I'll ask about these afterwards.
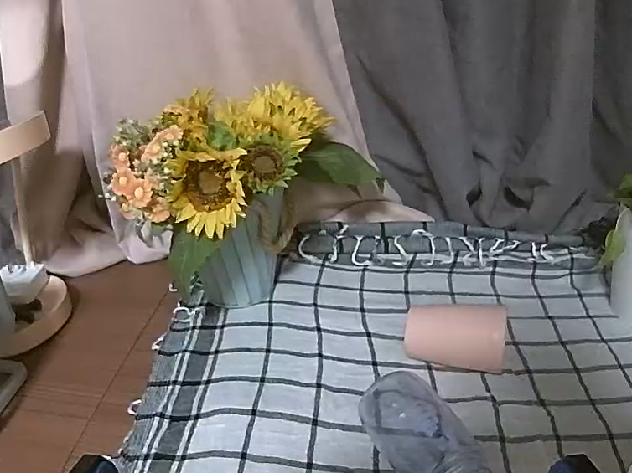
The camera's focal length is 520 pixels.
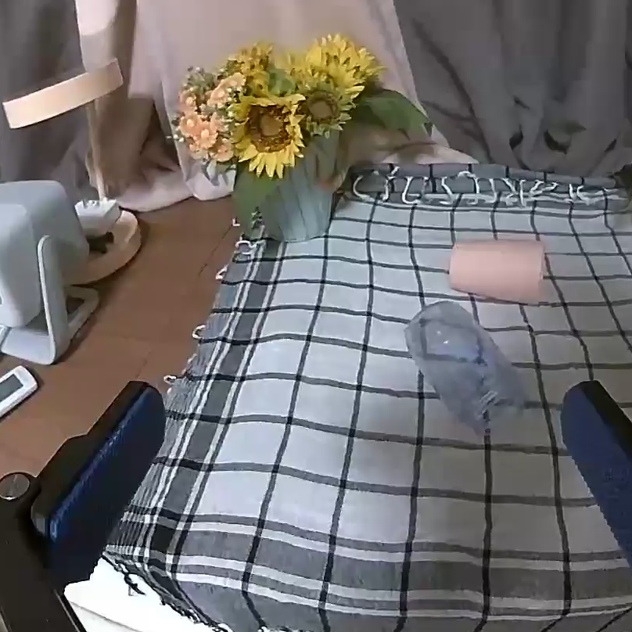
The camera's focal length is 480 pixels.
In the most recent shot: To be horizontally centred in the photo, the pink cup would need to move left.
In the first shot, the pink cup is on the right.
